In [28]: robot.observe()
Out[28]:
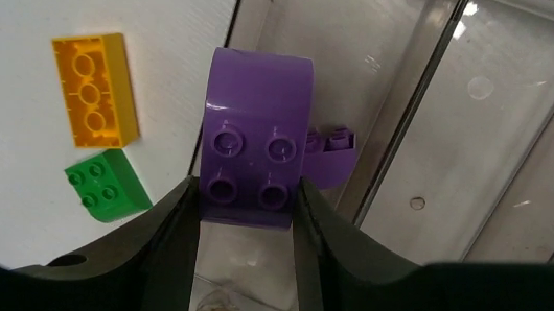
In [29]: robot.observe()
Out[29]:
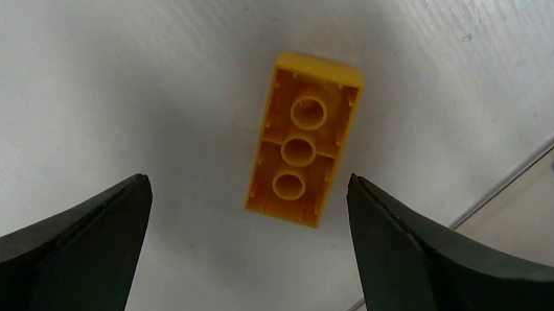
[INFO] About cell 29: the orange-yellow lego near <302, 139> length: 65 millimetres
